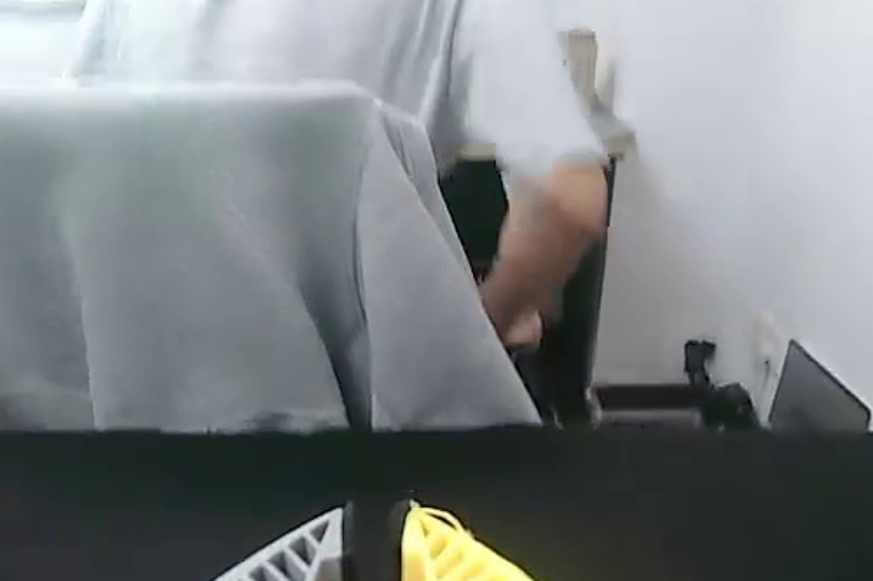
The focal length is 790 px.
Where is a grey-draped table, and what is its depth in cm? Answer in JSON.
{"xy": [117, 257], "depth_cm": 49.5}
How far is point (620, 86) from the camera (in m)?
2.154
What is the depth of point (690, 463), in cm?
52.7
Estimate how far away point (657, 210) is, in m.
2.154
